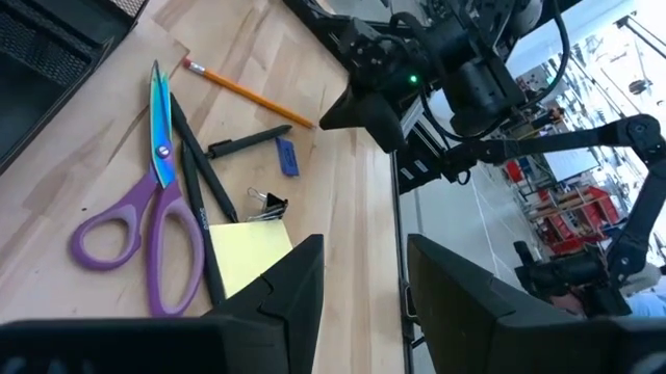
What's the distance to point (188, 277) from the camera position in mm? 245 millimetres
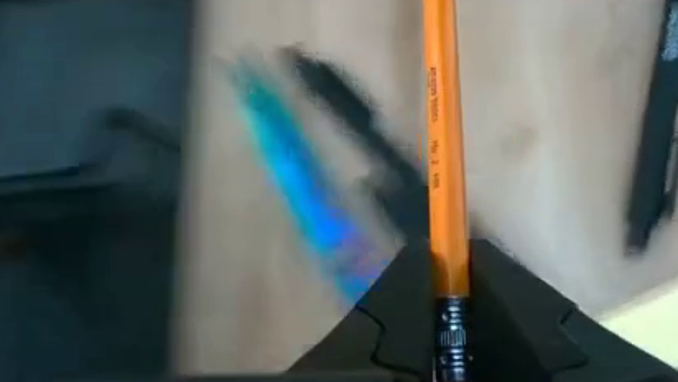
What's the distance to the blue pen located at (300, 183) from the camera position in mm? 188 millimetres
